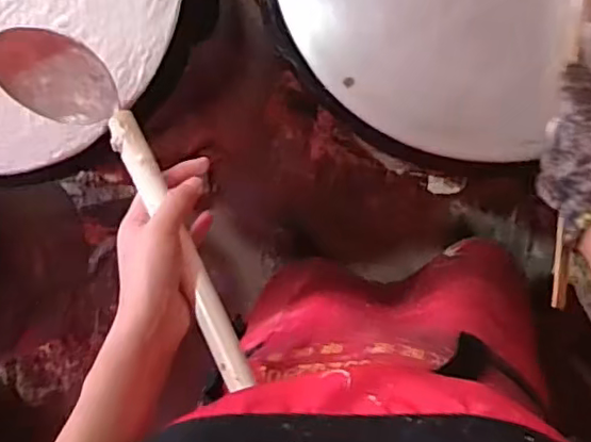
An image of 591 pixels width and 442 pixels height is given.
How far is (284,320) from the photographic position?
64.5 cm

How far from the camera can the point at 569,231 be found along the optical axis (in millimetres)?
471

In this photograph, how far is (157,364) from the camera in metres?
0.437

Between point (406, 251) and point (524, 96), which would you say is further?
point (406, 251)

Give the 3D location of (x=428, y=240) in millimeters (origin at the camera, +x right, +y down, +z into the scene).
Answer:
(267, 39, 1311)

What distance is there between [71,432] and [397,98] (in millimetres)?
357

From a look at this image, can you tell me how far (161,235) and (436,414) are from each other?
22.0 cm

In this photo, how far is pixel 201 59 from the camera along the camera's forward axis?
2.529ft

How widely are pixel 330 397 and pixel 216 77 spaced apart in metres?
0.527

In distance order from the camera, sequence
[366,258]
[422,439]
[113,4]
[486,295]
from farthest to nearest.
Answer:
[366,258]
[486,295]
[113,4]
[422,439]

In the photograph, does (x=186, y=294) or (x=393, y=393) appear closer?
(x=393, y=393)

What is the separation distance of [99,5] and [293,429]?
1.419ft

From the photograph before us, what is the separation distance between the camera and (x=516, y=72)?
54.3 cm

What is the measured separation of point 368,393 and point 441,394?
4.1cm

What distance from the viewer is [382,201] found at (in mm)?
1293

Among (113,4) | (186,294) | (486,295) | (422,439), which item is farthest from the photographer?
(486,295)

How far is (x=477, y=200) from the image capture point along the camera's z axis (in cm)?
135.6

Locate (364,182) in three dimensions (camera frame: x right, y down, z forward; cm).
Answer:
(13.6, -7.5, 129.1)

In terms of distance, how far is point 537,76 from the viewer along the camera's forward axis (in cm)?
54.0

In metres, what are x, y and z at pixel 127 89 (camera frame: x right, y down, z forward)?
(-0.152, -0.118, 0.596)

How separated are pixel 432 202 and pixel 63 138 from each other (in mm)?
853

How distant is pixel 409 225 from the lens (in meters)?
1.304

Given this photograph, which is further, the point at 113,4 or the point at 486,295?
the point at 486,295
